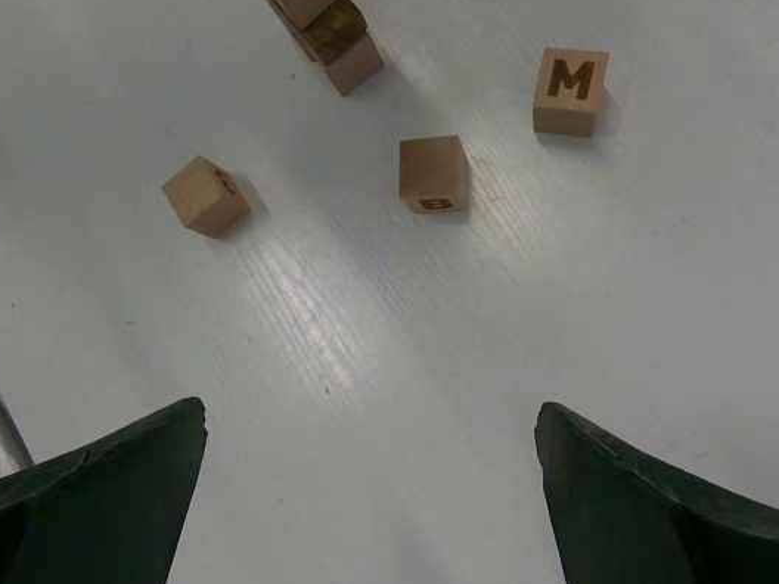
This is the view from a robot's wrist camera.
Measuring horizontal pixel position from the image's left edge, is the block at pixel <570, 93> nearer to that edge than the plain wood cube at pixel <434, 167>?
no

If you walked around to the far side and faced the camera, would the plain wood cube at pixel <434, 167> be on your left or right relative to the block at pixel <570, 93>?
right

